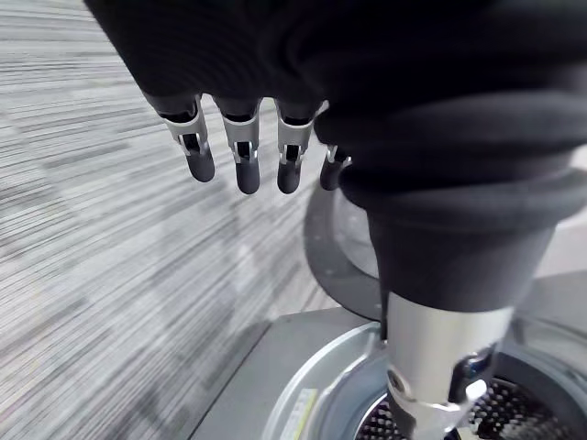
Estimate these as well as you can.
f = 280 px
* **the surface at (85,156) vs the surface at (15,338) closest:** the surface at (15,338)
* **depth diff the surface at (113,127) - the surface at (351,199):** 53.5cm
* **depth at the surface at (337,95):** 6.0cm
